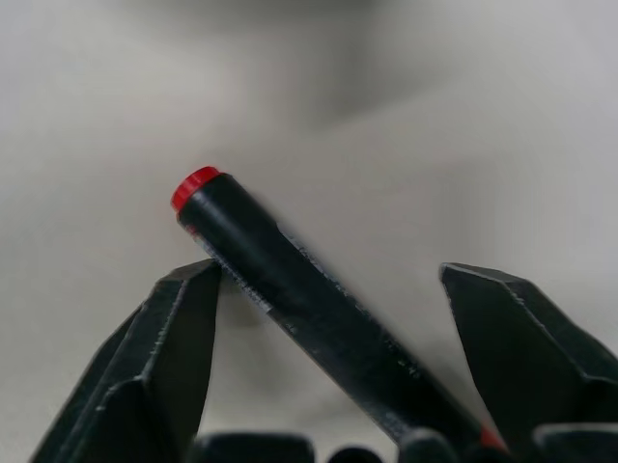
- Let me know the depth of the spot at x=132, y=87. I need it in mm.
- The depth of the spot at x=132, y=87 is 111 mm.
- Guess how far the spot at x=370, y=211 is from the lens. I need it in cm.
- Relative to the camera, the spot at x=370, y=211 sits at a depth of 11.2 cm.
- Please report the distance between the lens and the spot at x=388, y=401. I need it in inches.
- The spot at x=388, y=401 lies at roughly 3.5 in from the camera.
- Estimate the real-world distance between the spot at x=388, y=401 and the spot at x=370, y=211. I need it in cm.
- The Euclidean distance from the spot at x=388, y=401 to the spot at x=370, y=211 measures 5.1 cm.
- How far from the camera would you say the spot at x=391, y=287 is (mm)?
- The distance from the camera to the spot at x=391, y=287 is 107 mm.
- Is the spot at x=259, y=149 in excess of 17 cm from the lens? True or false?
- False.
